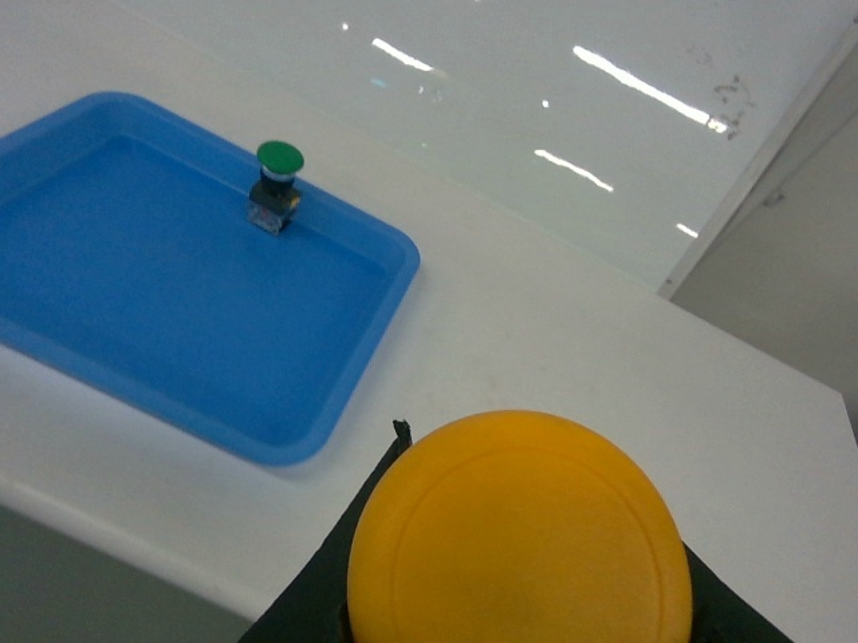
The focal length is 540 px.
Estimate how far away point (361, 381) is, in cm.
42.7
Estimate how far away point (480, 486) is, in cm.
6.5
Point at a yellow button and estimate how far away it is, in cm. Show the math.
Position in the image: (522, 537)
Endpoints: (357, 527), (676, 527)
Apparent size = 676 − 357 = 319 px
Actual size ≈ 3.9 cm
Depth = focal length × actual size ÷ apparent size = 540 × 3.9 ÷ 319 = 6.6 cm
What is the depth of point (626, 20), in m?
0.559
